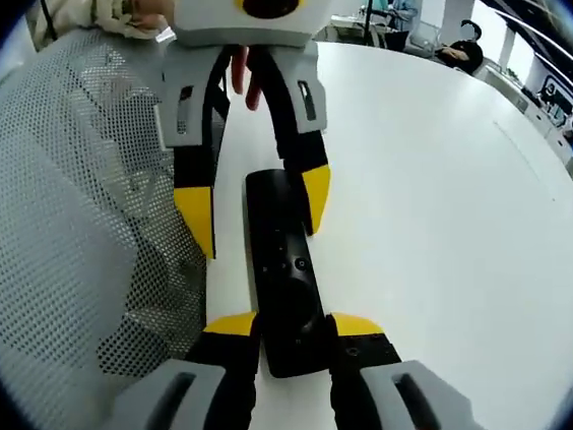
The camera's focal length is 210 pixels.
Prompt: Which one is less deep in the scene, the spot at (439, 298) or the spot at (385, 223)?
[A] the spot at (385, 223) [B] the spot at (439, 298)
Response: [B]

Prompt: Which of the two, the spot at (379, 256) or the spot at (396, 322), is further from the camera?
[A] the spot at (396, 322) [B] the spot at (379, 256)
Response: [B]

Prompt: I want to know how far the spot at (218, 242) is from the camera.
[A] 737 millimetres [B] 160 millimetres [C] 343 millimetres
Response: [B]

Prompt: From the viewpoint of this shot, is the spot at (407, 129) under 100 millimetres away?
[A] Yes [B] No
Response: [B]

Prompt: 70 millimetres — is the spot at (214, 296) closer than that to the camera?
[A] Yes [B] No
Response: [B]

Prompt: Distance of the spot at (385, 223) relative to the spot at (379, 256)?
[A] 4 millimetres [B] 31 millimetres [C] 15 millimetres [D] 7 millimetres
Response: [B]

